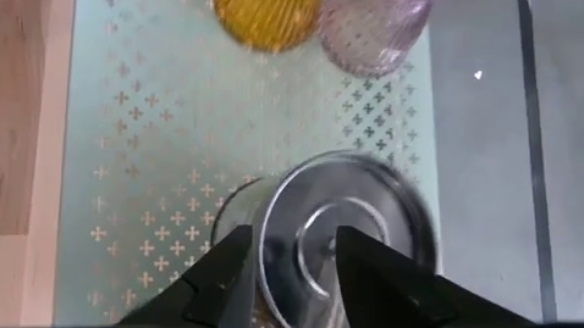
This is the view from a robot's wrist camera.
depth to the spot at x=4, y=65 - 0.322 metres.
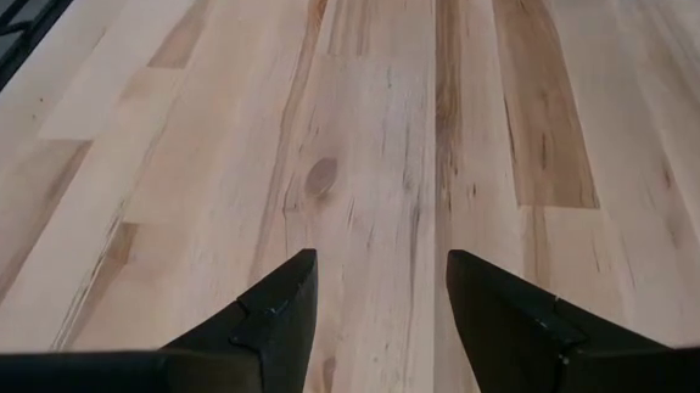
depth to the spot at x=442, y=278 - 0.198 metres.
